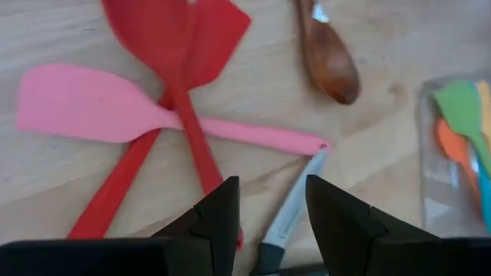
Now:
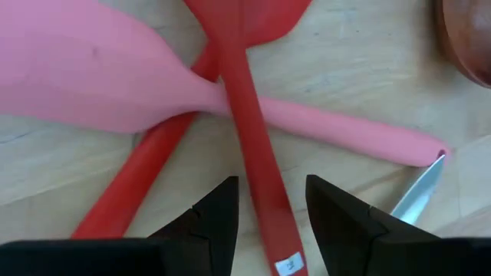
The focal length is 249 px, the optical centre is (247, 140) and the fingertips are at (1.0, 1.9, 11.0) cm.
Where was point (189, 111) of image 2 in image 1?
[157, 128]
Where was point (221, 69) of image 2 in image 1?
[175, 102]
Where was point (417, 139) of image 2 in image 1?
[305, 138]
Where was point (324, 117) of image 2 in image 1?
[242, 127]
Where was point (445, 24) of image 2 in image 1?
[310, 68]
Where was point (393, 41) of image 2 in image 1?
[283, 78]
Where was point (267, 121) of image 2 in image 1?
[206, 131]
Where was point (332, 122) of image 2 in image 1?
[247, 130]
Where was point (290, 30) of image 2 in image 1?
[217, 77]
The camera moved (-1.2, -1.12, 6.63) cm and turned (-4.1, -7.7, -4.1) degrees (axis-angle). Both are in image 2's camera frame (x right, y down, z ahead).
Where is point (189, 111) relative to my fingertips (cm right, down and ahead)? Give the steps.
Same point in image 1: (157, 128)
Lens distortion: small
With the camera's turn undone = (157, 128) rotated by (4.1, 7.7, 4.1) degrees = (194, 106)
Disparity in x = 194 - 189 = 5 px, too small to triangulate
Depth by eye: about 9.1 cm
Right of the camera = (x - centre x) * depth / focal length = (189 - 247) * 9.1 / 249 = -2.1 cm
Down from the camera = (y - centre y) * depth / focal length = (111 - 140) * 9.1 / 249 = -1.1 cm
From the fingertips = (right, down, depth) - fingertips = (-2.1, -1.1, 9.1) - (1.0, 1.9, 11.0) = (-3.1, -3.0, -1.9) cm
Between the fingers? no
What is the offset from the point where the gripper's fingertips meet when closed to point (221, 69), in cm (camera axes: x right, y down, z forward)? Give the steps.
Same point in image 1: (175, 102)
Lens distortion: small
With the camera's turn undone = (175, 102) rotated by (4.1, 7.7, 4.1) degrees = (213, 81)
Disparity in y = 81 - 69 = 12 px
Pixels from centre = 81 - 140 = -59 px
Depth = (focal length * move down - pixels from centre * move ahead) / disparity = (249 * (-1.12) - (-59) * 6.63) / 12 = (-278.88 - (-391.17)) / 12 = 112.29 / 12 = 9.4 cm
Right of the camera = (x - centre x) * depth / focal length = (221 - 247) * 9.4 / 249 = -1.0 cm
Down from the camera = (y - centre y) * depth / focal length = (69 - 140) * 9.4 / 249 = -2.7 cm
From the fingertips = (right, down, depth) - fingertips = (-1.0, -2.7, 9.4) - (1.0, 1.9, 11.0) = (-2.0, -4.6, -1.6) cm
Between the fingers? no
